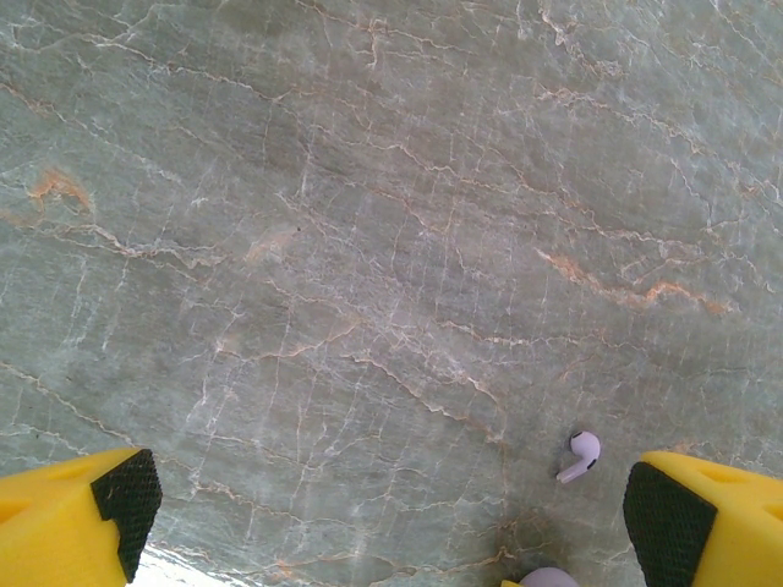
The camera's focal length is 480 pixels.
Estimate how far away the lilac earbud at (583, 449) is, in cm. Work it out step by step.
Actual size ≈ 3.0 cm
Edge pixels: (572, 480), (590, 432)
Size in the image = √((590 - 572)² + (480 - 432)²) = 51 px
Distance from the camera = focal length · actual size / size in the image = 480 · 3.0 / 51 = 28.2 cm
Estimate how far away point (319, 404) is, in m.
0.216
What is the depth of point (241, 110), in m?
0.193
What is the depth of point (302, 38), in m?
0.201
